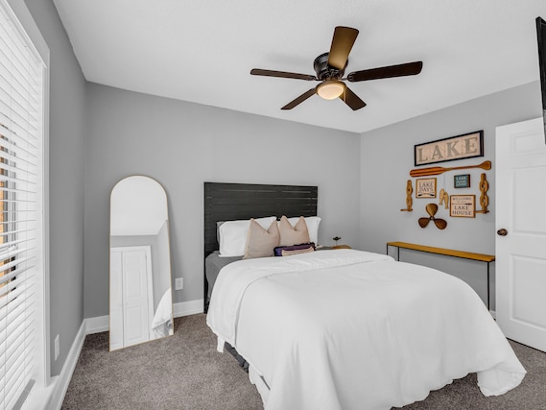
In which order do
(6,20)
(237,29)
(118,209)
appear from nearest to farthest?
1. (6,20)
2. (237,29)
3. (118,209)

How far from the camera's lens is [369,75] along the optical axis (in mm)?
2027

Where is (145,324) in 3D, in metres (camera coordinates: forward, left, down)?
(2.71, 1.20, 1.12)

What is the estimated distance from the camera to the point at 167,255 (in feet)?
9.89

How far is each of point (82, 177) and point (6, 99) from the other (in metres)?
1.65

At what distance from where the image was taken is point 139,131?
10.1ft

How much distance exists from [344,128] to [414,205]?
5.03ft

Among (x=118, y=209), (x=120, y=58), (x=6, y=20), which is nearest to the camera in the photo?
(x=6, y=20)

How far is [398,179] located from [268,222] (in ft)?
6.87

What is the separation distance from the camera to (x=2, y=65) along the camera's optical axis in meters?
1.13

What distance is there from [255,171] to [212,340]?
6.68 feet

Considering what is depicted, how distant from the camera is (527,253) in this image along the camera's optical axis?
2.60 metres

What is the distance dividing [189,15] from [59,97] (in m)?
1.00

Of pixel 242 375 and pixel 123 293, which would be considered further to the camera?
pixel 123 293

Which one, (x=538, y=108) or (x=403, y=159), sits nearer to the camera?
(x=538, y=108)

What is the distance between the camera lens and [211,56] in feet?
7.65

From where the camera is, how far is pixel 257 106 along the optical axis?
3426mm

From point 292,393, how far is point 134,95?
3.10m

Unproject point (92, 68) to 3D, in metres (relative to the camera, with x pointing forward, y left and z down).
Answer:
(2.57, 1.62, -1.22)

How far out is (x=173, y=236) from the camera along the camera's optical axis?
3.22 meters

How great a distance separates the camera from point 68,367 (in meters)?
2.04

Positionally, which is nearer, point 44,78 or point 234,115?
point 44,78

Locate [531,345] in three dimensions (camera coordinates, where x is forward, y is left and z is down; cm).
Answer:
(255, -232, 126)
